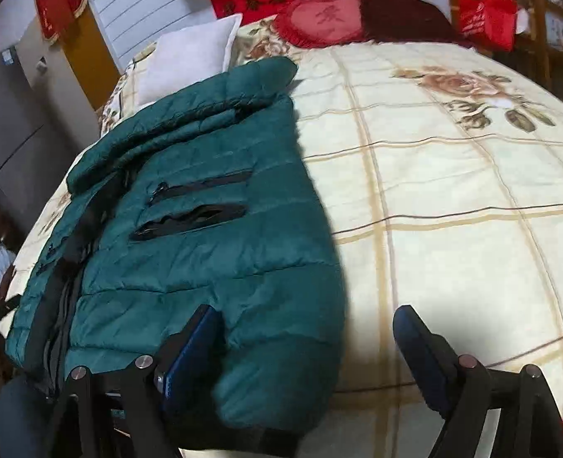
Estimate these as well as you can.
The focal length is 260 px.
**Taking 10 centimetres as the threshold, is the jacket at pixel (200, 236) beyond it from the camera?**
Yes

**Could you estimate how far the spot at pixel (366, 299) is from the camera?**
12.5 centimetres

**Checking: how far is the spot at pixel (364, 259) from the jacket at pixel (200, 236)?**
10.1 centimetres

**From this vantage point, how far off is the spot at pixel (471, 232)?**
12.6 centimetres

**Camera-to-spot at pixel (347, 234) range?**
15.7 centimetres

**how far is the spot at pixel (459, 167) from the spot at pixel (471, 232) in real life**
6.8 centimetres

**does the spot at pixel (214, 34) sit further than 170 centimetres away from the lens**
No

